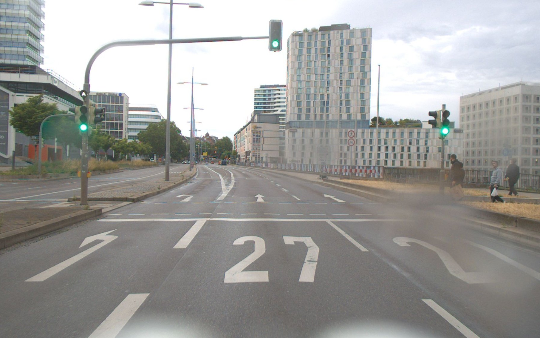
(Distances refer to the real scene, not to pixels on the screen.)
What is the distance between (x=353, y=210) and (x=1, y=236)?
10.1 m

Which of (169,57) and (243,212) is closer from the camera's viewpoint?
(243,212)

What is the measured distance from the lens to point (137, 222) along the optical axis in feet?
40.9

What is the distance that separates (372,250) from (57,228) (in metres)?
7.08

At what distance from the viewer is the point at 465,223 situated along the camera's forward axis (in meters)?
12.1

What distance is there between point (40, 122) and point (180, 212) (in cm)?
3178

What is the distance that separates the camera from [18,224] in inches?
405

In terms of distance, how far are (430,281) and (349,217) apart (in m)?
7.50

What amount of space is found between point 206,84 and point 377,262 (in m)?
65.8

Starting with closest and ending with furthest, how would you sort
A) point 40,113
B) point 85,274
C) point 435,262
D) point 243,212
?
1. point 85,274
2. point 435,262
3. point 243,212
4. point 40,113

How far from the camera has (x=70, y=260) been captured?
761 cm

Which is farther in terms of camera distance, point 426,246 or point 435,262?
point 426,246

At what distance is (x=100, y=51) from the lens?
1627cm

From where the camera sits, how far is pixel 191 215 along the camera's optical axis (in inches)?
539

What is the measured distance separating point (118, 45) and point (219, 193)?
33.3 ft

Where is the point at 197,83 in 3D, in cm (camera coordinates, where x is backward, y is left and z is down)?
(-7090, 1070, -1199)

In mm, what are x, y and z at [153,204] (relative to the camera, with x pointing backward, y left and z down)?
(-17668, 4287, 1256)

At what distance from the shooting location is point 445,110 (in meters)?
16.6

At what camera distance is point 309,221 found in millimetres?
12578

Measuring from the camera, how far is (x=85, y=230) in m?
11.1

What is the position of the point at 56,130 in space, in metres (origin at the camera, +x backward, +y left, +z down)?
(-42.86, 19.05, -3.29)

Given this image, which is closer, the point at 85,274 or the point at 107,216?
the point at 85,274

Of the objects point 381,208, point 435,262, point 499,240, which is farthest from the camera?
point 381,208
